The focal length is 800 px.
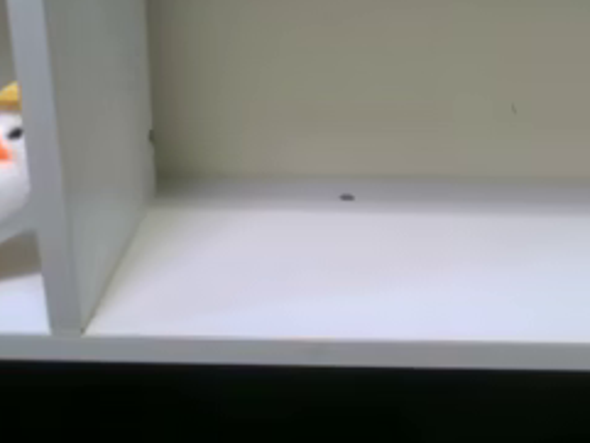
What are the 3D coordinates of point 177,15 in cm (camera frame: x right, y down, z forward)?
(-6.4, -11.0, 45.1)

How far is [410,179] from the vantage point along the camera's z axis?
48.2 cm

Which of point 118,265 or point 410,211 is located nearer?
point 118,265

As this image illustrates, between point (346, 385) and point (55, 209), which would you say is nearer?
point (55, 209)

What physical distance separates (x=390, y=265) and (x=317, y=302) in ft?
0.17

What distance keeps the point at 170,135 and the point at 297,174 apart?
0.08m

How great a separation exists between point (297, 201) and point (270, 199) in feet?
0.05

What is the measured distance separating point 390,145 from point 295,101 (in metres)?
0.06

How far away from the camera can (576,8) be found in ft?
1.46

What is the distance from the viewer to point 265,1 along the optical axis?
44.8cm

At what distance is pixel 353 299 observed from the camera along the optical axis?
0.34m

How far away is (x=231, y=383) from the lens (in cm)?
41.4

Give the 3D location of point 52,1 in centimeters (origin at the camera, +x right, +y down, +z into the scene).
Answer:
(-8.5, -7.6, 29.1)

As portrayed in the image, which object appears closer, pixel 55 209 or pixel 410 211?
pixel 55 209

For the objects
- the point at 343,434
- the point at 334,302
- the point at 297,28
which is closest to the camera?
the point at 334,302

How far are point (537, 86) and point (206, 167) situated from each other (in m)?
0.19

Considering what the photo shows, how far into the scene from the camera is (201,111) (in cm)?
46.9

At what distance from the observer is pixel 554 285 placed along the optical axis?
36.1cm

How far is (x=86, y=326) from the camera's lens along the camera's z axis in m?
0.32

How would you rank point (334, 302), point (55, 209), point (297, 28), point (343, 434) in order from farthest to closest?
point (297, 28), point (343, 434), point (334, 302), point (55, 209)

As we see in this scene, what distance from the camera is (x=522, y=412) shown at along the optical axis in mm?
405

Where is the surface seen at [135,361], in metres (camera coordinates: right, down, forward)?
(-0.063, 0.056, 0.315)

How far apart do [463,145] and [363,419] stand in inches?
6.79
